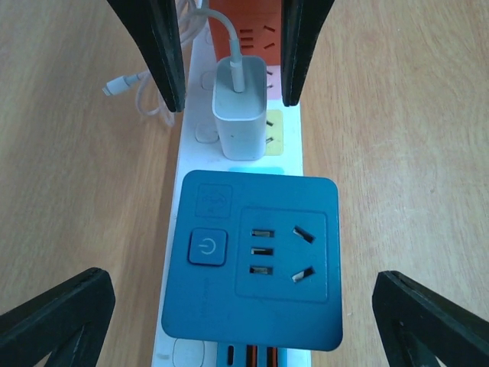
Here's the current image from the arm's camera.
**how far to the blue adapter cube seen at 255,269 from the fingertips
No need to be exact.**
~1 cm.

